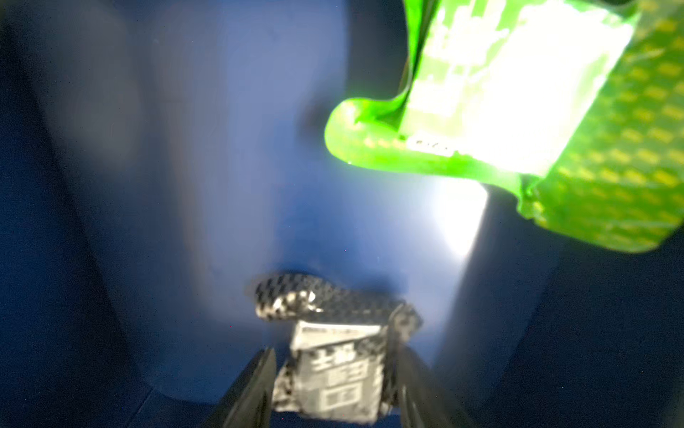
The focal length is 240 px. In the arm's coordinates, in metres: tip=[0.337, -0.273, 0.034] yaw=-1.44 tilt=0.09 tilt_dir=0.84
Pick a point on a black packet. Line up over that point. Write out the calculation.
Black packet: pixel (333, 377)
Going straight down, the gripper lands at: (338, 354)
Offset right in the image ≈ -0.001 m
Offset up in the image ≈ -0.003 m
Image right, in the arm's axes = (cos(yaw), sin(yaw)) = (cos(-1.44), sin(-1.44)) = (0.130, -0.991)
Image up, in the arm's axes = (-sin(yaw), cos(yaw)) = (0.991, 0.130)
Move = offset right × image right + offset up × image up = -0.001 × (0.130, -0.991) + (-0.003) × (0.991, 0.130) = (-0.003, 0.001) m
New position = tip + move = (0.337, -0.273) + (-0.003, 0.001) = (0.334, -0.272) m
Distance to move = √((-0.003)² + 0.001²) = 0.003 m
Lined up to begin with (within 0.02 m)? 0.003 < 0.02, so yes
